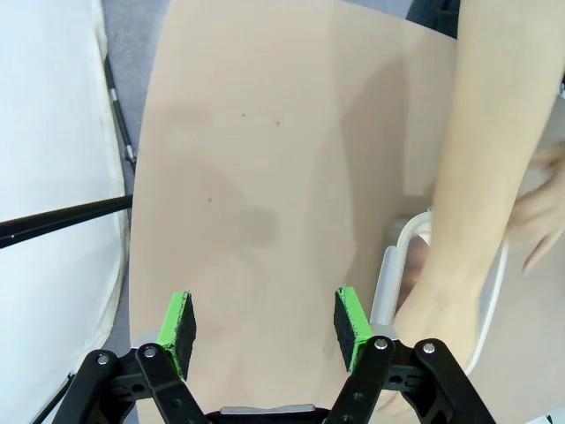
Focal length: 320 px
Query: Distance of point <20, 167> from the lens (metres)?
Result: 0.694 metres
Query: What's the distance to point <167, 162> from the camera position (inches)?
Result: 11.6 inches
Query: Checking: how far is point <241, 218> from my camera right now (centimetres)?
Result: 30.7 centimetres
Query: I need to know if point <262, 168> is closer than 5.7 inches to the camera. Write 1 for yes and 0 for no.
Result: 0
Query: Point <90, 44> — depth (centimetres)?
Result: 107.6 centimetres
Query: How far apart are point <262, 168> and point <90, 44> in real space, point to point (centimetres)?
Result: 131.0 centimetres
